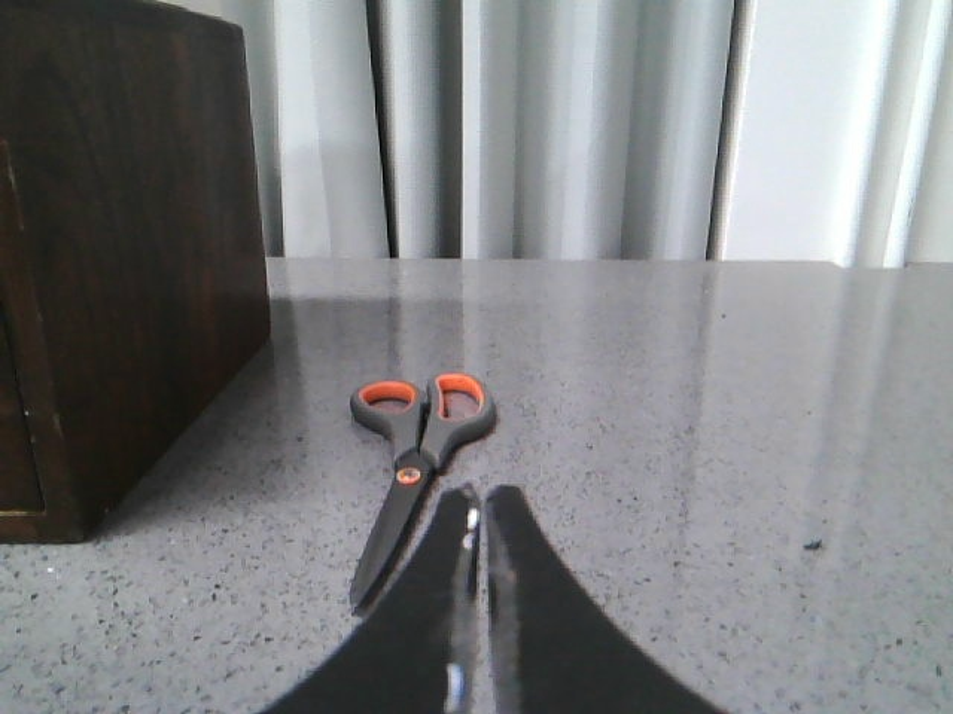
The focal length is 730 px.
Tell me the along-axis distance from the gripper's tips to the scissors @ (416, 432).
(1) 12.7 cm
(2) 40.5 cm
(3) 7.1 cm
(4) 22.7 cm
(4)
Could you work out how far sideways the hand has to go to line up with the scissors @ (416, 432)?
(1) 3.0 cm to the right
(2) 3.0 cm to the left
(2)
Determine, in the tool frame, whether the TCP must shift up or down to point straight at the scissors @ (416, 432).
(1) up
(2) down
(2)
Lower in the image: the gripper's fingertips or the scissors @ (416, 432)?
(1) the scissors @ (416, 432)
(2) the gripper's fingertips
(2)
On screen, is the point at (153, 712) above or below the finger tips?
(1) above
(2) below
(2)
